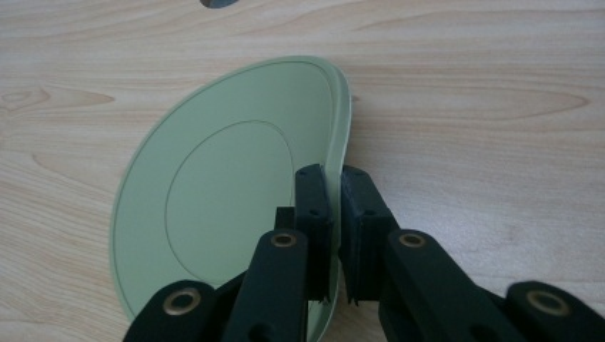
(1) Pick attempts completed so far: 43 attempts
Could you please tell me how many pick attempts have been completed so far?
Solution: So far, 43 pick attempts have been completed.
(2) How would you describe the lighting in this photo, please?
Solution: Rather dim and soft.
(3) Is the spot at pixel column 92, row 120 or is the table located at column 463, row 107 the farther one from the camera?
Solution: the spot at pixel column 92, row 120
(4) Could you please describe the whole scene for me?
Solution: A black two-fingered gripper is holding the edge of a thin, round, pale green item that looks like a plate or mat. Beneath it is a light surface with a wood-grain pattern. A small part of a dark object is just visible at the top edge of the photo.
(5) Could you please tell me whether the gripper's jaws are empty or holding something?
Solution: Holding something.
